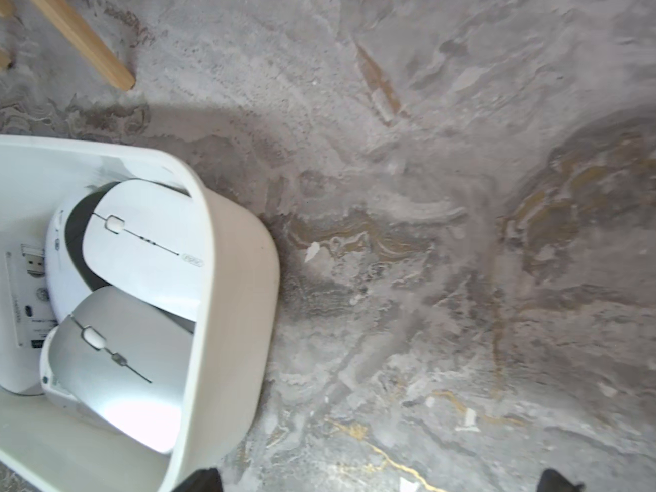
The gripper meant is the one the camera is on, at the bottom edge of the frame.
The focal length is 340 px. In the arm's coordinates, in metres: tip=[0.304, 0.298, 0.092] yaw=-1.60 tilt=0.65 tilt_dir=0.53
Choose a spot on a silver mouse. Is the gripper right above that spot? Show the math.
Silver mouse: pixel (124, 362)
Where the gripper would land: (439, 415)
Gap right in the image ≈ -0.150 m
Gap up in the image ≈ 0.023 m
Image right, in the arm's axes = (cos(yaw), sin(yaw)) = (cos(-1.60), sin(-1.60)) = (-0.029, -1.000)
Image up, in the arm's axes = (-sin(yaw), cos(yaw)) = (1.000, -0.029)
Move = gap right * image right + gap up * image up = -0.150 * (-0.029, -1.000) + 0.023 * (1.000, -0.029) = (0.027, 0.149) m
Target = tip + move = (0.304, 0.298) + (0.027, 0.149) = (0.331, 0.447) m
Length of the move = sqrt(0.027^2 + 0.149^2) = 0.151 m
Lined up (within 0.02 m)? 0.151 >= 0.02, so no
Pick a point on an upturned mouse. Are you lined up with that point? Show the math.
Upturned mouse: pixel (4, 310)
Where the gripper would land: (439, 415)
Gap right in the image ≈ -0.263 m
Gap up in the image ≈ 0.047 m
Image right, in the arm's axes = (cos(yaw), sin(yaw)) = (cos(-1.60), sin(-1.60)) = (-0.029, -1.000)
Image up, in the arm's axes = (-sin(yaw), cos(yaw)) = (1.000, -0.029)
Move = gap right * image right + gap up * image up = -0.263 * (-0.029, -1.000) + 0.047 * (1.000, -0.029) = (0.055, 0.262) m
Target = tip + move = (0.304, 0.298) + (0.055, 0.262) = (0.359, 0.560) m
Length of the move = sqrt(0.055^2 + 0.262^2) = 0.268 m
Lined up (within 0.02 m)? 0.268 >= 0.02, so no
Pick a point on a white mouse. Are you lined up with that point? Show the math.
White mouse: pixel (145, 247)
Where the gripper would land: (439, 415)
Gap right in the image ≈ -0.144 m
Gap up in the image ≈ 0.079 m
Image right, in the arm's axes = (cos(yaw), sin(yaw)) = (cos(-1.60), sin(-1.60)) = (-0.029, -1.000)
Image up, in the arm's axes = (-sin(yaw), cos(yaw)) = (1.000, -0.029)
Move = gap right * image right + gap up * image up = -0.144 * (-0.029, -1.000) + 0.079 * (1.000, -0.029) = (0.083, 0.142) m
Target = tip + move = (0.304, 0.298) + (0.083, 0.142) = (0.387, 0.440) m
Length of the move = sqrt(0.083^2 + 0.142^2) = 0.164 m
Lined up (within 0.02 m)? 0.164 >= 0.02, so no
